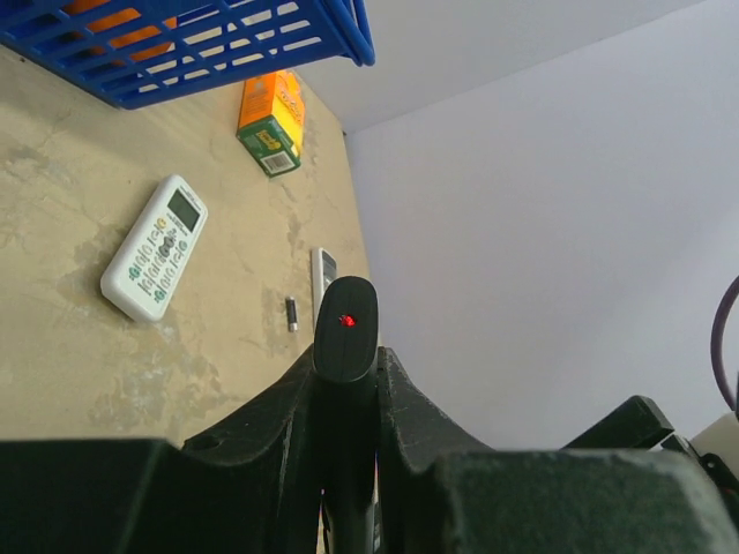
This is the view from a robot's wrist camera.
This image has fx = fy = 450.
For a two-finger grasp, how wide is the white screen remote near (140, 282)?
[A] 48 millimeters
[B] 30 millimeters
[A]

